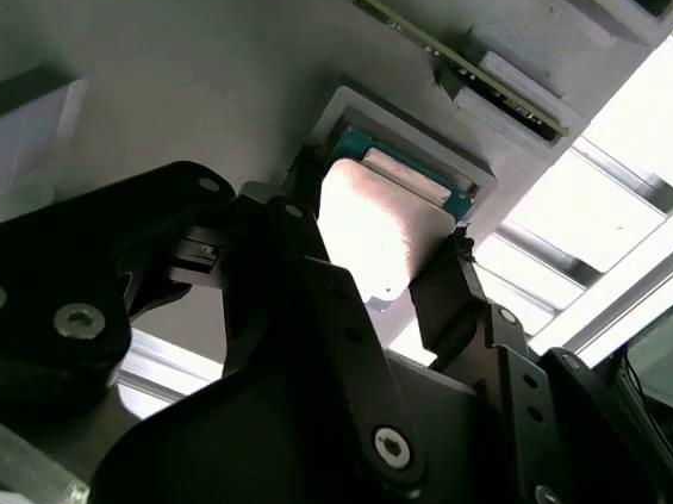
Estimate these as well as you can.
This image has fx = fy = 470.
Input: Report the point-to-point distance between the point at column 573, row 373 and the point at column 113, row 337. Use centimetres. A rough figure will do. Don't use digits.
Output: nine centimetres
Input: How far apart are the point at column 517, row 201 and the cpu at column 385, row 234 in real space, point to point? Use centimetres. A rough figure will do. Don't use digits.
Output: five centimetres
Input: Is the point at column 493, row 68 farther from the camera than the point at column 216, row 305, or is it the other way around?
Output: the point at column 216, row 305
